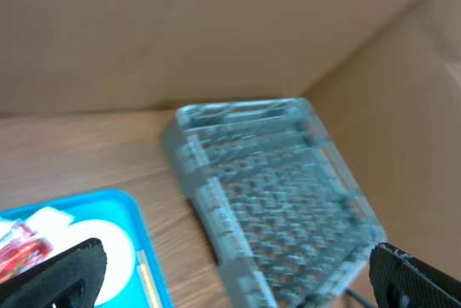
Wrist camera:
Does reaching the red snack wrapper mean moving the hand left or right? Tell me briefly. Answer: Horizontally, the red snack wrapper is offset from the gripper to the left.
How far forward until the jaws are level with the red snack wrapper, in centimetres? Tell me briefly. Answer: The approach depth from the fingertips to the red snack wrapper is about 19.7 cm.
